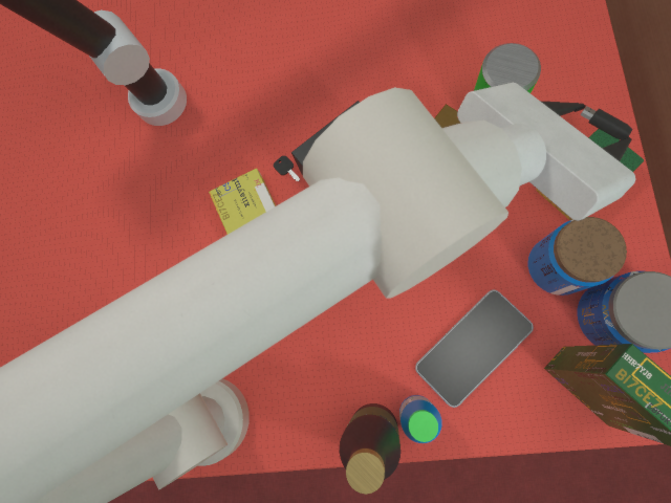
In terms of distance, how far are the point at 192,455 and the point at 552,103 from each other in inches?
18.28

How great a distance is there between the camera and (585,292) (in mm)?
590

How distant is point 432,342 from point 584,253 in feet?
0.685

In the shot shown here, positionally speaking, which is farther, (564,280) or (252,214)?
(252,214)

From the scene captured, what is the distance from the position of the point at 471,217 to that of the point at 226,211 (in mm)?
482

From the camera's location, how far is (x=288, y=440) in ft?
1.978

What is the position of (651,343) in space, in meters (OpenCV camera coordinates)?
(0.327, 0.095, 0.491)

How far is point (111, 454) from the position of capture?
15.89 inches

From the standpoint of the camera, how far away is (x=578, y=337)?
0.591m

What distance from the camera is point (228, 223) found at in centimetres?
64.9

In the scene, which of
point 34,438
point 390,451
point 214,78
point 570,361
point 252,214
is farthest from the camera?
point 214,78

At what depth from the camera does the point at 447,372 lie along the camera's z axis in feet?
1.941

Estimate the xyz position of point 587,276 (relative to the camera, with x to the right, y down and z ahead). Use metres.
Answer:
(0.267, 0.026, 0.502)

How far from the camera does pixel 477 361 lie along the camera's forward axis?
590 millimetres

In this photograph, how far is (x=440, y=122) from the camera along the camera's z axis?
59.3 centimetres

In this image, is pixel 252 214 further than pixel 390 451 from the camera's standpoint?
Yes

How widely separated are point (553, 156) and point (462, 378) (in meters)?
0.353
